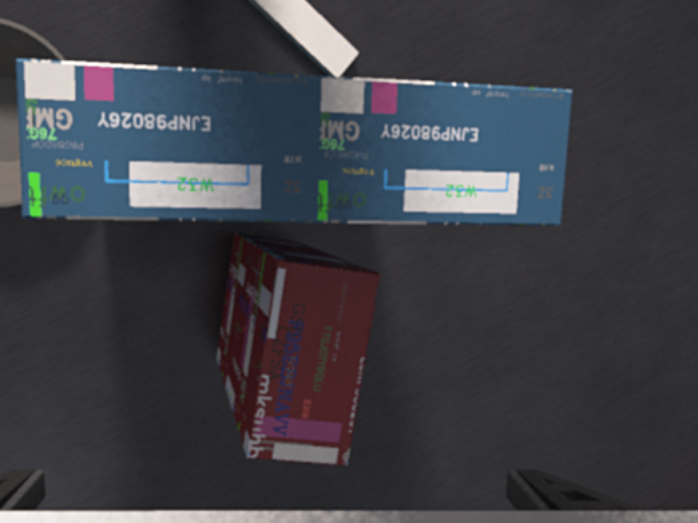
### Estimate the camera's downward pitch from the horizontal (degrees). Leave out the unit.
73

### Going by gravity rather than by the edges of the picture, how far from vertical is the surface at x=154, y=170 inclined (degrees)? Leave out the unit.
90

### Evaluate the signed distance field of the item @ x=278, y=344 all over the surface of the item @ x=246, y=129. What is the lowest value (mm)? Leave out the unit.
17

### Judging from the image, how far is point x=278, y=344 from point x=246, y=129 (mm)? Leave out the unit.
102

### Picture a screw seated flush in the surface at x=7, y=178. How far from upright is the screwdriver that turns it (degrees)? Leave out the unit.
54

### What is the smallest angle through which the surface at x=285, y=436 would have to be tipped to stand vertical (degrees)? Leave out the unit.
90

